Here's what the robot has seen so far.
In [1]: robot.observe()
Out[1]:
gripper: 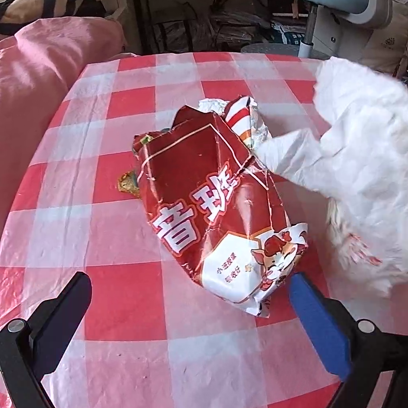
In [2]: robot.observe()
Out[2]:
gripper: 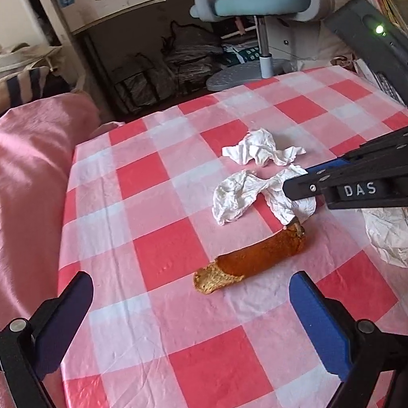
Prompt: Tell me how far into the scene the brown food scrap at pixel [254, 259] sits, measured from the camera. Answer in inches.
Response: approx. 6.9 inches

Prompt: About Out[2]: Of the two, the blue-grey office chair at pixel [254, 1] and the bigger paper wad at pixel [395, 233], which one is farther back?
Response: the blue-grey office chair

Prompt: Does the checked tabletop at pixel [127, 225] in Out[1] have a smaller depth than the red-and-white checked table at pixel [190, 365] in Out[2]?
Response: no

